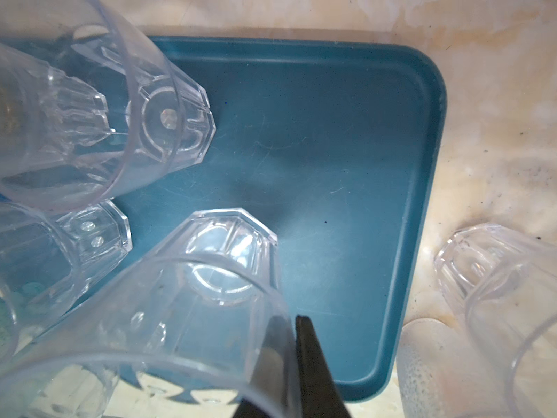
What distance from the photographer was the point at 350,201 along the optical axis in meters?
0.177

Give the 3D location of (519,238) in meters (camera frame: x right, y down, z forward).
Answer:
(0.177, 0.020, 0.165)

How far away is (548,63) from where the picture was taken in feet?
0.461

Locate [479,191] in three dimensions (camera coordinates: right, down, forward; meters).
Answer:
(0.147, -0.012, 0.165)

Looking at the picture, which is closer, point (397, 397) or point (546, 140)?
point (546, 140)

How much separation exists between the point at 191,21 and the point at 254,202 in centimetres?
12.7

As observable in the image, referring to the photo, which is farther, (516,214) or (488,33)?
(516,214)

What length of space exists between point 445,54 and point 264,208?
0.517 ft

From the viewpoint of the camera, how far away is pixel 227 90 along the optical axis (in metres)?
0.169

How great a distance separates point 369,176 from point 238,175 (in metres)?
0.099

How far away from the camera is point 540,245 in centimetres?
15.8

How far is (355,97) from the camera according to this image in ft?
0.518

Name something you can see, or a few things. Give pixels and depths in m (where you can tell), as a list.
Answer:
- teal tray (342, 152): 0.168 m
- tilted clear faceted glass (203, 286)

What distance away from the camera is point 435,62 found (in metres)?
0.149

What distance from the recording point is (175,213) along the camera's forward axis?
199 mm

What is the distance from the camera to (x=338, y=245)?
0.187 metres

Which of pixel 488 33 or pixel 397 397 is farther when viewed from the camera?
pixel 397 397
